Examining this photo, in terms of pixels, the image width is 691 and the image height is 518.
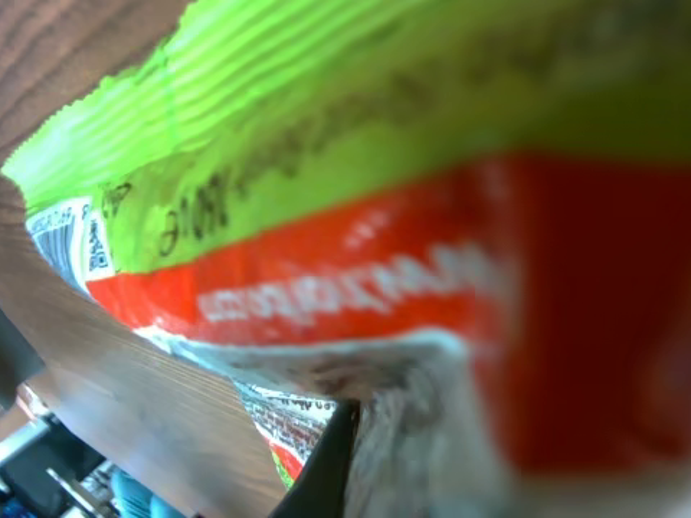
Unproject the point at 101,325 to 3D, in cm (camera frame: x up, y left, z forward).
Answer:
(-3.5, 12.6, 25.1)

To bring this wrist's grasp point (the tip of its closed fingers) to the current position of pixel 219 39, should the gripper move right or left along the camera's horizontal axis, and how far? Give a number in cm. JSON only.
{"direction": "left", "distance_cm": 3.0}

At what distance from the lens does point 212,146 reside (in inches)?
4.06

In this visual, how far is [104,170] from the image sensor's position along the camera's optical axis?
0.449 ft

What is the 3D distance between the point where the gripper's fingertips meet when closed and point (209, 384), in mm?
132

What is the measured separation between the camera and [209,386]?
208mm

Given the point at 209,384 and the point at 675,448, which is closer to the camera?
the point at 675,448

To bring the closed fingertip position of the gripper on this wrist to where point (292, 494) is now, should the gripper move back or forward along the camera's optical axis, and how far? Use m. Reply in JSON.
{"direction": "back", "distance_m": 0.034}

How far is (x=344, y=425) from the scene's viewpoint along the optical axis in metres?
0.081

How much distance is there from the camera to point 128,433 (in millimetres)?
401

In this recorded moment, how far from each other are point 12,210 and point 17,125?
0.254ft

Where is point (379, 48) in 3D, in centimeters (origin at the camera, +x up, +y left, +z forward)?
(3.2, -0.5, 7.0)

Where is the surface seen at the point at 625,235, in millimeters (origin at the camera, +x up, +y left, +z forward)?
(3, -38, 61)

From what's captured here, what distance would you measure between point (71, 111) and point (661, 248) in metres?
0.148

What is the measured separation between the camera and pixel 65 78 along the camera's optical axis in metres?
0.129

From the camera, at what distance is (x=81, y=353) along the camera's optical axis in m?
0.322

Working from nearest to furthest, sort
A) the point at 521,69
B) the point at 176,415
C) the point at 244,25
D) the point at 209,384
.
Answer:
the point at 521,69
the point at 244,25
the point at 209,384
the point at 176,415

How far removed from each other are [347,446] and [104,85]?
105 mm

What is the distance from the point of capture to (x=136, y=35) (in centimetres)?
10.2

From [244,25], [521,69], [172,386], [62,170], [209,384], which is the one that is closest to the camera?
[521,69]

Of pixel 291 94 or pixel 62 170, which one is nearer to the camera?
pixel 291 94

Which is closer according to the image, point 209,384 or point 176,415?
point 209,384

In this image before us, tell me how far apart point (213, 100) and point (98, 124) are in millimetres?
50

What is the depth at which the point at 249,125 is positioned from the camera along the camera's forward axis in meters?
0.093

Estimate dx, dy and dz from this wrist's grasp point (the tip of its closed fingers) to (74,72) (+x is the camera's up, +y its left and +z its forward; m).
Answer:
(0.083, 0.076, 0.030)

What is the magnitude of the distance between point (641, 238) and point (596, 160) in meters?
0.012
